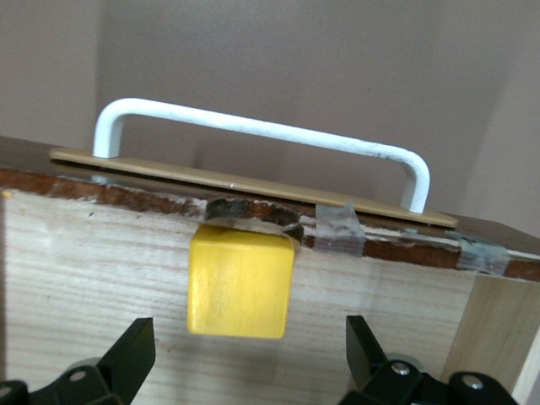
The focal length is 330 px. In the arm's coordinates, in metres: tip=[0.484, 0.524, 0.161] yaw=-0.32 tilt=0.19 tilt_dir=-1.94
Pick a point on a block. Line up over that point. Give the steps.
Block: at (240, 281)
Spot straight below the gripper: (250, 322)
Offset right in the picture: about -0.004 m
Offset up in the picture: about 0.027 m
Picture right, in the arm's axes = (cos(yaw), sin(yaw)) = (cos(-0.32), sin(-0.32)) = (0.949, -0.315)
Picture up, in the arm's axes = (-sin(yaw), cos(yaw)) = (0.315, 0.949)
Move = offset right * picture right + offset up * picture up = -0.004 * (0.949, -0.315) + 0.027 * (0.315, 0.949) = (0.005, 0.027) m
Goal = tip + move = (0.484, 0.524) + (0.005, 0.027) = (0.489, 0.551) m
Distance to move = sqrt(0.005^2 + 0.027^2) = 0.027 m
Already lined up (within 0.02 m)? 0.027 >= 0.02, so no
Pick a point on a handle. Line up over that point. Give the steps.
Handle: at (263, 130)
Spot straight below the gripper: (250, 322)
Offset right in the picture: about 0.008 m
Offset up in the picture: about 0.093 m
Picture right, in the arm's axes = (cos(yaw), sin(yaw)) = (cos(-0.32), sin(-0.32)) = (0.949, -0.315)
Picture up, in the arm's axes = (-sin(yaw), cos(yaw)) = (0.315, 0.949)
Move = offset right * picture right + offset up * picture up = 0.008 * (0.949, -0.315) + 0.093 * (0.315, 0.949) = (0.037, 0.086) m
Goal = tip + move = (0.484, 0.524) + (0.037, 0.086) = (0.521, 0.610) m
Distance to move = sqrt(0.037^2 + 0.086^2) = 0.094 m
Already lined up (within 0.02 m)? 0.094 >= 0.02, so no
